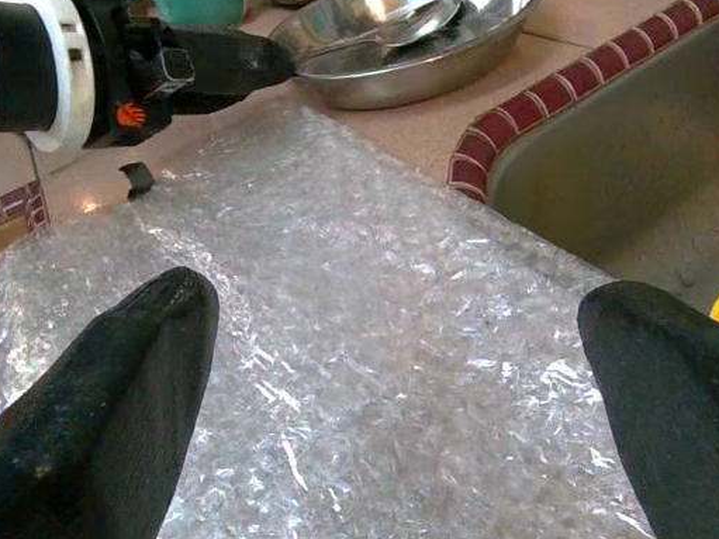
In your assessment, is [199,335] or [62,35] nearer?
[199,335]

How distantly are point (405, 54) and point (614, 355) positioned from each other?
11.67 inches

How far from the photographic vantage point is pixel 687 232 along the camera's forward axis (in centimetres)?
37.1

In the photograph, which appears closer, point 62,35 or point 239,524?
point 239,524

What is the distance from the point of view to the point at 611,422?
0.094 m

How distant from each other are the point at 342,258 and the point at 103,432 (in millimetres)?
135

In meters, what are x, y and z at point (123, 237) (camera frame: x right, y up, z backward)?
(-0.104, 0.014, -0.247)

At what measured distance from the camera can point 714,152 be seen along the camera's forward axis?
360 mm

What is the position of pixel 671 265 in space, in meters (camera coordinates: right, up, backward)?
(0.204, 0.003, -0.366)

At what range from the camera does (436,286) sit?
0.170 m

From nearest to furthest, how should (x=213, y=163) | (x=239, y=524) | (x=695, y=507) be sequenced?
(x=695, y=507) < (x=239, y=524) < (x=213, y=163)

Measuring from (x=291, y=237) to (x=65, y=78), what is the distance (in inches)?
4.00

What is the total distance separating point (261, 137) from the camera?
0.282 m

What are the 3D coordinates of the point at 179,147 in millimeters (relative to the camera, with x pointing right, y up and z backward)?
(-109, 74, -339)

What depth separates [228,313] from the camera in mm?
187

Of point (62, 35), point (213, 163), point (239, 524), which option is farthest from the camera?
point (213, 163)

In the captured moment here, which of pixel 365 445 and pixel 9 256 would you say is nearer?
pixel 365 445

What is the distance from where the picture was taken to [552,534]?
111mm

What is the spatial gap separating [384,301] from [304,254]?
0.043 metres

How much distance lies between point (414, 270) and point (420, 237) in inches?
0.64

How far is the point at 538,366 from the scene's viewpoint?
139mm

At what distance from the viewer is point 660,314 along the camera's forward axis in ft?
0.267

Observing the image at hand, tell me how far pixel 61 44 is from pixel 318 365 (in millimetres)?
152
